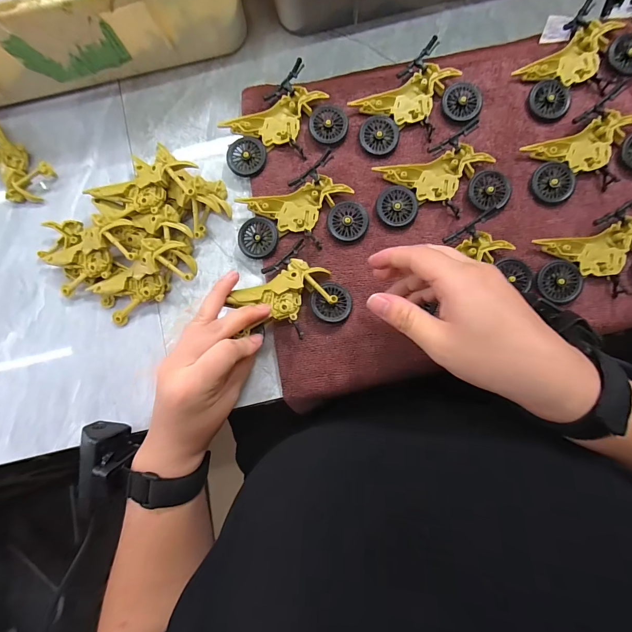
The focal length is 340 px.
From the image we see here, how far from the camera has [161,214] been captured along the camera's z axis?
0.313 metres

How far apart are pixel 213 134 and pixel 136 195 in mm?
103

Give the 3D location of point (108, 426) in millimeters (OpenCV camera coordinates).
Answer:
(-177, 95, 294)

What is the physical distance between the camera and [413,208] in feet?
1.028

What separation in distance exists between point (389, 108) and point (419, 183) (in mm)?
80

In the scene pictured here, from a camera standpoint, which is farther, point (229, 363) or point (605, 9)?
point (605, 9)

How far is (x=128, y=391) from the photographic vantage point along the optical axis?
32.4 centimetres

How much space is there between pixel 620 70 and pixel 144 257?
47.1 centimetres

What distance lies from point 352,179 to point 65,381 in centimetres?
33.7

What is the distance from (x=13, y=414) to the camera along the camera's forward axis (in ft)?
1.066

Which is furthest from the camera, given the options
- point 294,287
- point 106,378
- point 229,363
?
point 106,378

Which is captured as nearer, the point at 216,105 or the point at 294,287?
the point at 294,287

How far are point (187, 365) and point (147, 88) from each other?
1.018ft

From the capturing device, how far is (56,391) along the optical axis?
12.90 inches

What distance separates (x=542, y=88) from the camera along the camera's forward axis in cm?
32.0

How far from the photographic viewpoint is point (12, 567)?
0.447 metres

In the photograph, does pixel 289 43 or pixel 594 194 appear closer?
pixel 594 194

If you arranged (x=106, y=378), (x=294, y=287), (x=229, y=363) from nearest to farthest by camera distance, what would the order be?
(x=229, y=363) < (x=294, y=287) < (x=106, y=378)

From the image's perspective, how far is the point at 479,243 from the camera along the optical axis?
0.302m

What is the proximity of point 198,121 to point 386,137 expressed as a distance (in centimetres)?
19.2

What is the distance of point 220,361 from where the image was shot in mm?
243

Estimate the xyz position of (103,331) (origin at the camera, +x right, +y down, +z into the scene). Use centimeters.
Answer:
(-20.5, 1.4, 33.2)

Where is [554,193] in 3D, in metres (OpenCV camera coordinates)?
(0.218, -0.112, 0.309)
